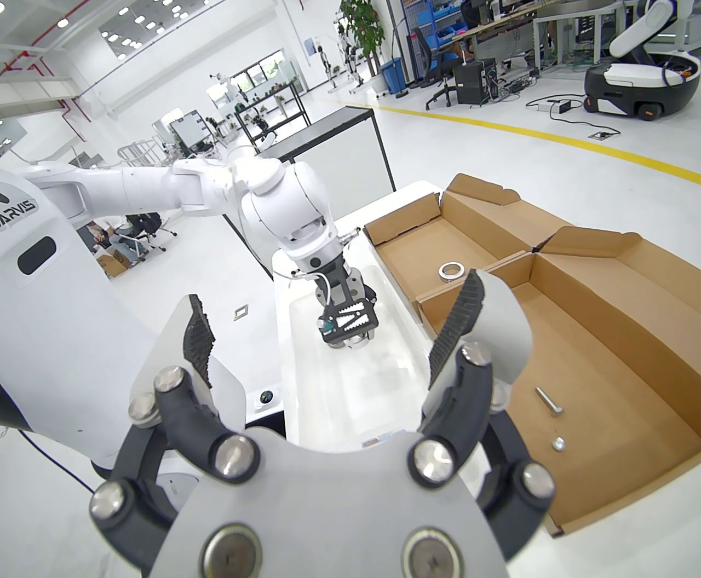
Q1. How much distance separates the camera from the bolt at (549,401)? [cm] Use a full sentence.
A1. Looking through the camera, the bolt at (549,401) is about 33 centimeters away.

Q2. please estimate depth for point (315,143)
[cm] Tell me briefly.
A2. The range from the camera to point (315,143) is 103 centimeters.

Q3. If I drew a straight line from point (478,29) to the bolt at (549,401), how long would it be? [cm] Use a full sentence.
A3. Measured point to point, point (478,29) and the bolt at (549,401) are 419 centimeters apart.

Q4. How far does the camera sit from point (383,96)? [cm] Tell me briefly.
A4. The scene depth at point (383,96) is 502 centimeters.

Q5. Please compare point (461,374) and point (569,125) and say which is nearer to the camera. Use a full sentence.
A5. Comparing point (461,374) with point (569,125), the nearer to the camera is point (461,374).

